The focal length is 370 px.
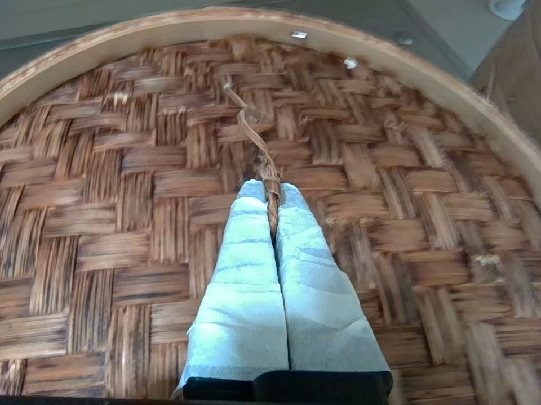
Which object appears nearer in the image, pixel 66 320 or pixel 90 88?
pixel 66 320

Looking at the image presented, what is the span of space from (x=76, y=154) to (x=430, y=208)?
13.8 cm

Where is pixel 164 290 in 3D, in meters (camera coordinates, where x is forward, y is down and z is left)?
(0.116, 0.029, 0.035)

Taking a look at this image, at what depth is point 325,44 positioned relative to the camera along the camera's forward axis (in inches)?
7.21

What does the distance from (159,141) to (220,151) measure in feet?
0.08

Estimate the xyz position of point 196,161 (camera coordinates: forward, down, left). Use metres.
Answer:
(0.140, -0.016, 0.029)

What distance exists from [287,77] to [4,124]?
12.1cm

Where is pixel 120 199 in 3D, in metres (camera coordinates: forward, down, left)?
(0.126, -0.001, 0.054)

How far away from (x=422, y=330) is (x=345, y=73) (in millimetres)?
120

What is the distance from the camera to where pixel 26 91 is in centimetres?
14.0

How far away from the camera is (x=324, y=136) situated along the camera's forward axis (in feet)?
0.51

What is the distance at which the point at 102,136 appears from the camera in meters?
0.14

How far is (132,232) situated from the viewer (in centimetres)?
12.0

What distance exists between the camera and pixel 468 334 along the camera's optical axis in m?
0.12

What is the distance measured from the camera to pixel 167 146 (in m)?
0.14

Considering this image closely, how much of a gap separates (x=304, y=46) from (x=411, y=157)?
0.08m

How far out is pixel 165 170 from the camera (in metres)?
0.14

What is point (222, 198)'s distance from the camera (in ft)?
0.43

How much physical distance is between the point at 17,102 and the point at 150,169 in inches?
2.49

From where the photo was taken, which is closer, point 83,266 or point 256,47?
point 83,266

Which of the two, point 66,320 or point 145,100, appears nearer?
point 66,320
